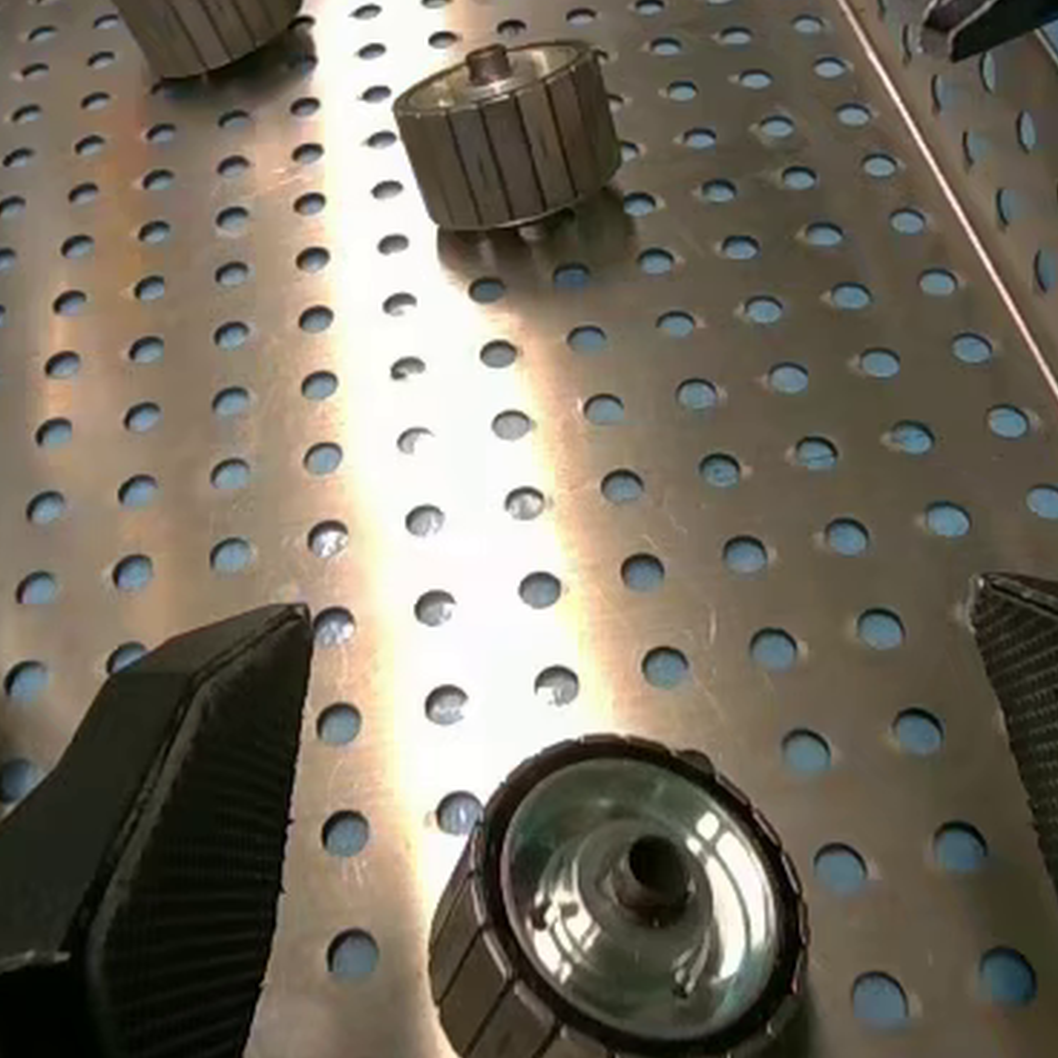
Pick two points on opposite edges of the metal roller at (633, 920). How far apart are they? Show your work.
Actual size ≈ 4.2 cm
Edge pixels: (456, 1054), (764, 822)
Size in the image = √((764 − 456)² + (1054 − 822)²) = 386 px
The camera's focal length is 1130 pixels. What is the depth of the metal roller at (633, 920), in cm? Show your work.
Depth = focal length × actual size / size in the image = 1130 × 4.2 / 386 = 12.3 cm
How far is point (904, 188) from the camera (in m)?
0.214
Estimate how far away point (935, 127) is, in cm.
21.3
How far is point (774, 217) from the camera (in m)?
0.213
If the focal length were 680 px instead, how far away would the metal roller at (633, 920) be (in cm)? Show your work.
Depth = focal length × actual size / size in the image = 680 × 4.2 / 386 = 7.4 cm
